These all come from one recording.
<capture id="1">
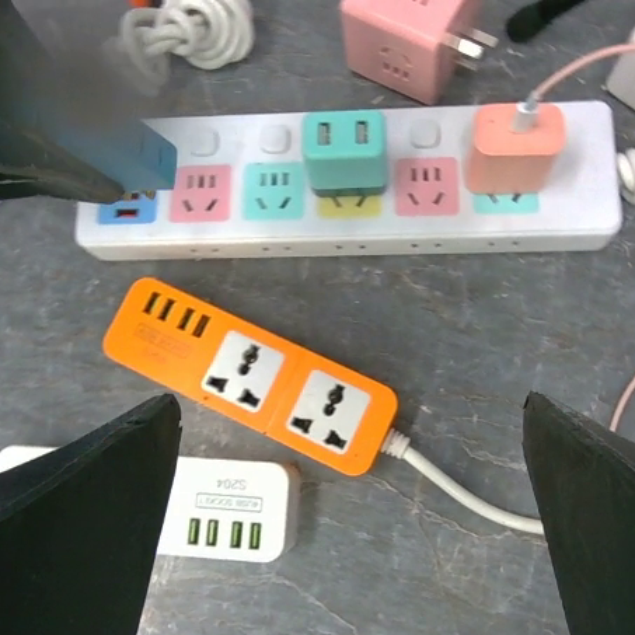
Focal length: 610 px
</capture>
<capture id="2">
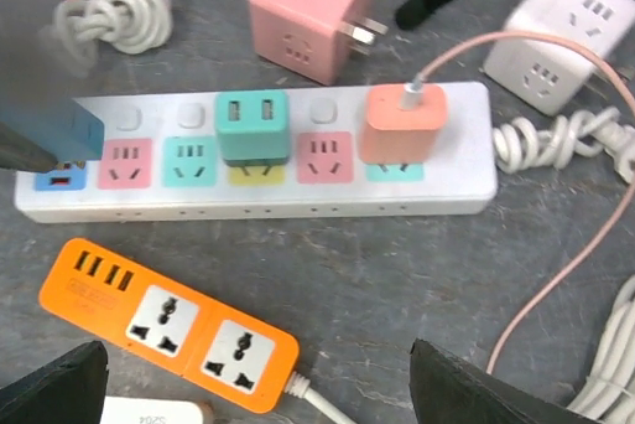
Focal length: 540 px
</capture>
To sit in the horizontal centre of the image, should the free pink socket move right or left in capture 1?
right
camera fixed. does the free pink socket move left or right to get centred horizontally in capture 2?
right
